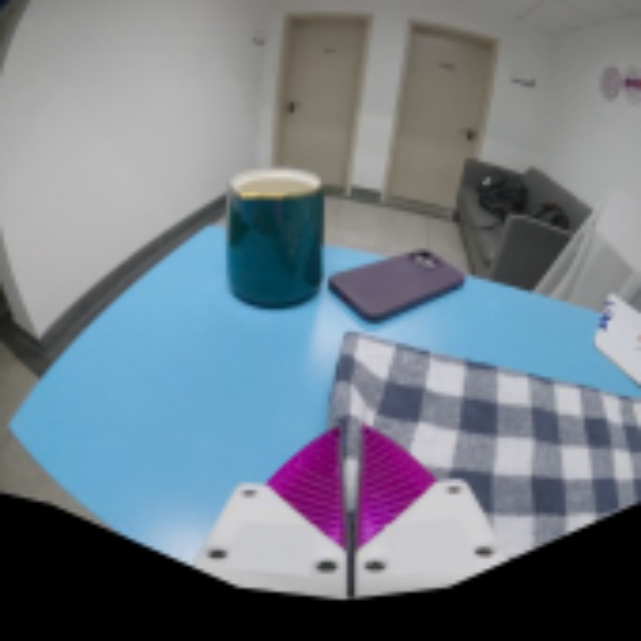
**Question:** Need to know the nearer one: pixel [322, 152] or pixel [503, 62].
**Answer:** pixel [503, 62]

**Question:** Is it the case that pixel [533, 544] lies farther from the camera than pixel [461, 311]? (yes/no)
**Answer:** no

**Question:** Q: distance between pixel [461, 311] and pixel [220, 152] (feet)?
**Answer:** 10.2 ft

